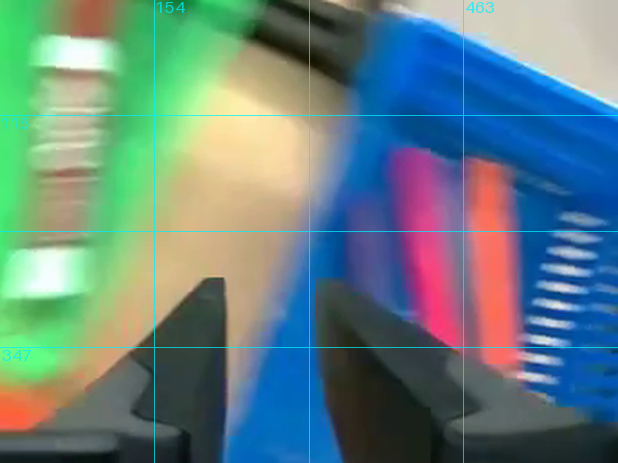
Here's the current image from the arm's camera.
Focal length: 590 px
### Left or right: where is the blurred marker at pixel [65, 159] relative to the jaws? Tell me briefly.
Should be left.

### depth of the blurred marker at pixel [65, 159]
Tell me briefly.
20.2 cm.

